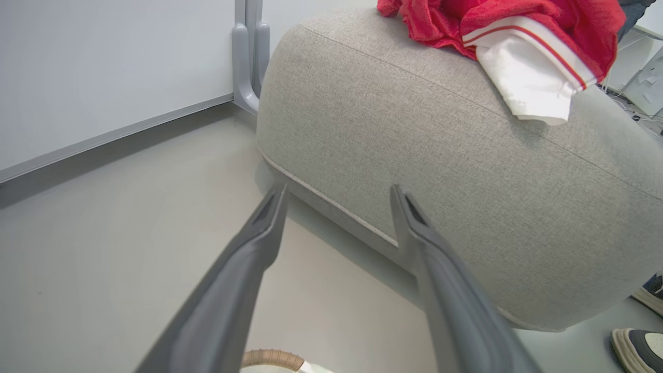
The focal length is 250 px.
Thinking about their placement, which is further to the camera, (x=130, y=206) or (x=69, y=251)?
(x=130, y=206)

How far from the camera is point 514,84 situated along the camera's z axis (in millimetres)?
259

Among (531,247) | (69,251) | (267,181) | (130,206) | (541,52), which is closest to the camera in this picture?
(541,52)

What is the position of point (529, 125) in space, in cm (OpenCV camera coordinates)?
(20.2, -5.4, 25.1)

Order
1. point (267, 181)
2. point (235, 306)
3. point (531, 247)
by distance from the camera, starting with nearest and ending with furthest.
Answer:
point (235, 306), point (531, 247), point (267, 181)

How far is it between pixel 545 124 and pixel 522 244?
130 millimetres

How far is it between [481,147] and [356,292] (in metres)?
0.299

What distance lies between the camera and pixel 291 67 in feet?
1.101

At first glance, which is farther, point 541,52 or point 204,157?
point 204,157

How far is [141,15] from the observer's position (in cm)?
38.1

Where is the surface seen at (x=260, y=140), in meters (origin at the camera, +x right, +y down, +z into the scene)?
(-0.120, -0.063, 0.427)

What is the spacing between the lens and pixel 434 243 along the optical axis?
0.076 meters

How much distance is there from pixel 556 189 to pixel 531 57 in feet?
0.442

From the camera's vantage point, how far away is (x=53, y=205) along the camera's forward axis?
0.389m

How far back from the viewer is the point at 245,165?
56.6 centimetres

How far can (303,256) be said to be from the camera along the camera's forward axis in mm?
444

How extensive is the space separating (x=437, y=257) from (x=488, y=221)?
254 mm

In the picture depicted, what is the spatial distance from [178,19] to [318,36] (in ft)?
0.966

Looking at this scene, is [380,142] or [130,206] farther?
[130,206]

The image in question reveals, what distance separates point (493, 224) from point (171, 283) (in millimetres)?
433

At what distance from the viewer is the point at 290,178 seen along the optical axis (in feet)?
1.394

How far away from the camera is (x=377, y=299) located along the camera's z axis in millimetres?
421

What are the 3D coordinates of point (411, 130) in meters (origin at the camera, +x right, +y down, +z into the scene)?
(0.090, -0.053, 0.283)
